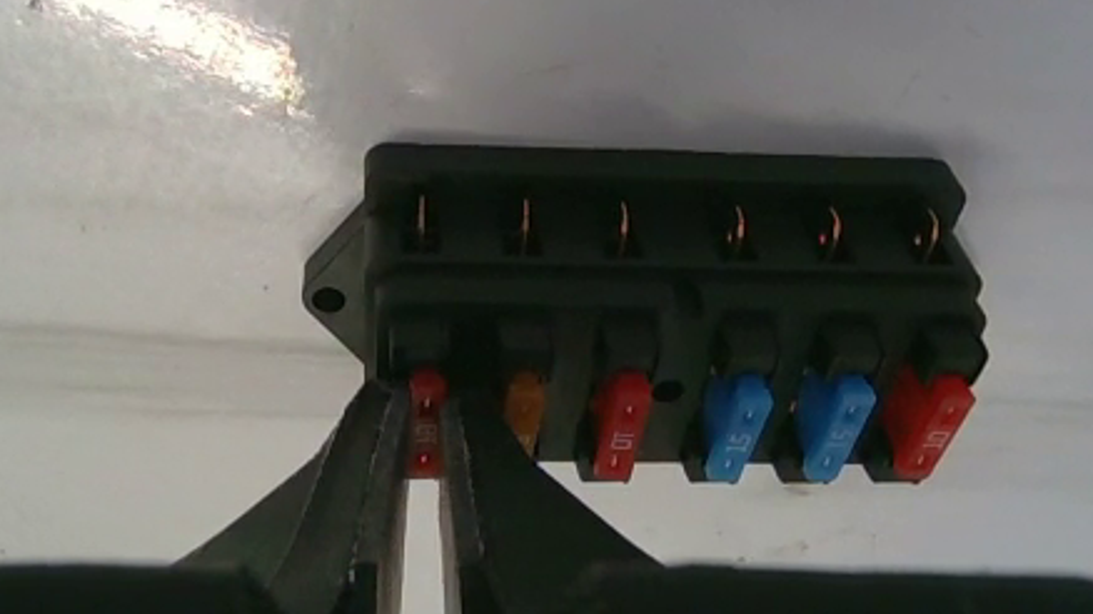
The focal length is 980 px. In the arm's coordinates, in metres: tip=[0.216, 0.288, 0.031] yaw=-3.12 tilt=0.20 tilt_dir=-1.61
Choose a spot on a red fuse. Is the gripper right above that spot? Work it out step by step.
Red fuse: at (425, 395)
Where the gripper would land: (407, 289)
Gap right in the image: about 0.003 m
Gap up in the image: about 0.011 m, ignoring height (the point only appears below the landing spot because of the viewpoint)
Image right, in the arm's axes = (cos(yaw), sin(yaw)) = (cos(-3.12), sin(-3.12)) = (-1.000, -0.022)
Image up, in the arm's axes = (-sin(yaw), cos(yaw)) = (0.022, -1.000)
Move = gap right * image right + gap up * image up = 0.003 * (-1.000, -0.022) + 0.011 * (0.022, -1.000) = (-0.003, -0.011) m
New position = tip + move = (0.216, 0.288) + (-0.003, -0.011) = (0.213, 0.277) m
Length of the move = sqrt((-0.003)^2 + (-0.011)^2) = 0.011 m
Lined up (within 0.02 m)? 0.011 < 0.02, so yes
